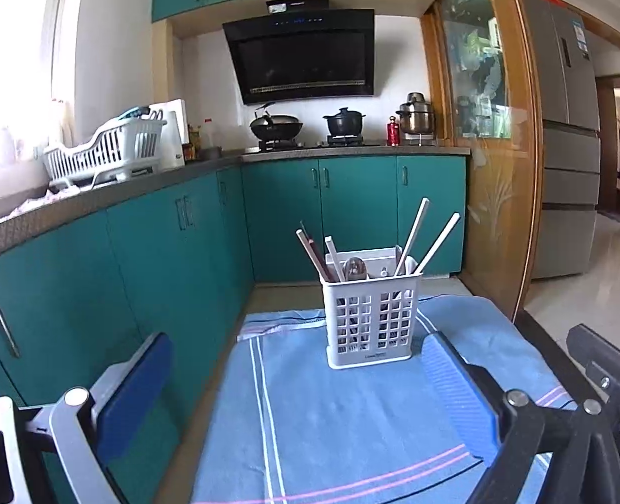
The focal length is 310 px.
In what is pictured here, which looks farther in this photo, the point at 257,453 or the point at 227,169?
the point at 227,169

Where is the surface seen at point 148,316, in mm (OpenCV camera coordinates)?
(-420, 169, 711)

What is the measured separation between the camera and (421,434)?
32.5 centimetres

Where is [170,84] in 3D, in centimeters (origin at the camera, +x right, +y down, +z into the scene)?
(-87.2, -105.6, 159.1)

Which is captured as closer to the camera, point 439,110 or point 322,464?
point 322,464

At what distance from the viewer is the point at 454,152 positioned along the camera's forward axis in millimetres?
1536

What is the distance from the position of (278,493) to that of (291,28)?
1997mm

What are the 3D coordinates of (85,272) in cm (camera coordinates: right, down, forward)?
(-44.0, 4.2, 48.8)

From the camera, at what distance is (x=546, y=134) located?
130.2cm

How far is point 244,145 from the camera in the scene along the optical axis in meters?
2.06

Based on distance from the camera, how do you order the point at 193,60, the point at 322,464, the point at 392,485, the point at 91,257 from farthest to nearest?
1. the point at 193,60
2. the point at 91,257
3. the point at 322,464
4. the point at 392,485

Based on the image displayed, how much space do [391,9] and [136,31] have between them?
66.50 inches

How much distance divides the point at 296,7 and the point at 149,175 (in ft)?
5.05

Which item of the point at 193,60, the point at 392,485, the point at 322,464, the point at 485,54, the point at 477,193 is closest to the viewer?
the point at 392,485

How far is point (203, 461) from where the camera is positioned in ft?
0.99

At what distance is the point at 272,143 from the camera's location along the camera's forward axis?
176.2 centimetres

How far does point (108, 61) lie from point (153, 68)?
46.0 cm

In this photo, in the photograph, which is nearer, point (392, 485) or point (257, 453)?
point (392, 485)

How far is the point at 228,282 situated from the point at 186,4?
67.35 inches

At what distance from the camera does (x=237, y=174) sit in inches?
61.71

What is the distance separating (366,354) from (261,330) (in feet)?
0.71

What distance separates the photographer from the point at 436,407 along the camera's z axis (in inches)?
14.38

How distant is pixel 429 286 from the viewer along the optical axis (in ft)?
5.71
